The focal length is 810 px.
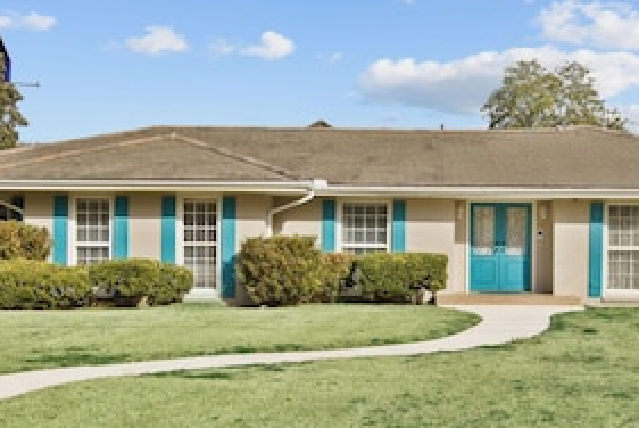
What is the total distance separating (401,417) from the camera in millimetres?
6599

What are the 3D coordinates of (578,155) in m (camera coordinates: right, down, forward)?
(6.31, -1.40, 19.11)

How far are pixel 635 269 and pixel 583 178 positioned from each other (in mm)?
2266

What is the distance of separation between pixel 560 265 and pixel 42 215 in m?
10.8

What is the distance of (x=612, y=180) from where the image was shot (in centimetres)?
1687

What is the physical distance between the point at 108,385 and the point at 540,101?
111 feet

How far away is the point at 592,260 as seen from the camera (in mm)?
16802

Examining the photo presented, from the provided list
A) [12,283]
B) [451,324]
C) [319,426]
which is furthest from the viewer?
[12,283]

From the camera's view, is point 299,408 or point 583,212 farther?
point 583,212

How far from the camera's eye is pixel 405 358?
31.7 ft

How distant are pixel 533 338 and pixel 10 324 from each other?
7.94 metres

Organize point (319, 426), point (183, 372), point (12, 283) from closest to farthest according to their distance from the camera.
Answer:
point (319, 426)
point (183, 372)
point (12, 283)

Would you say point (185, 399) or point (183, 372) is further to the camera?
point (183, 372)

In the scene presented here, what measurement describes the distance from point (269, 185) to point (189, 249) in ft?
7.59

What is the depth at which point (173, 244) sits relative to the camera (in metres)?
17.0

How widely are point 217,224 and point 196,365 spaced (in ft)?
26.0

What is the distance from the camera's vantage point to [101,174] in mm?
16957

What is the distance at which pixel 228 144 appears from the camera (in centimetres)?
2149

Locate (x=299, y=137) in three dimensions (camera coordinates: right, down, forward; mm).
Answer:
(-483, -2008, 21836)

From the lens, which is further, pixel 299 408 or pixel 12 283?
pixel 12 283

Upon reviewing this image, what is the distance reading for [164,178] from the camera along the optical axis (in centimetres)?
1655

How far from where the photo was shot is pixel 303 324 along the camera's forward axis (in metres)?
12.8

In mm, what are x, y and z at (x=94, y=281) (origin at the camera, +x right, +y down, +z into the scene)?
(-4172, 1285, 15703)
